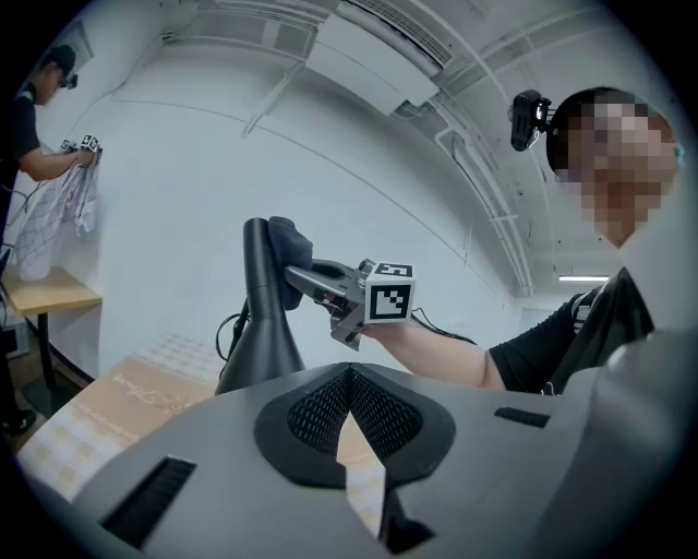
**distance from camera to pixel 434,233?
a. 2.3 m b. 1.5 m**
b. 1.5 m

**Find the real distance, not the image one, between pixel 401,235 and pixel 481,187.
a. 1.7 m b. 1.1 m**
b. 1.1 m

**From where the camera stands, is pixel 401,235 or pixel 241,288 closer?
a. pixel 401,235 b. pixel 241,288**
b. pixel 241,288

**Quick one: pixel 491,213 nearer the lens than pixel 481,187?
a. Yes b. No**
b. No

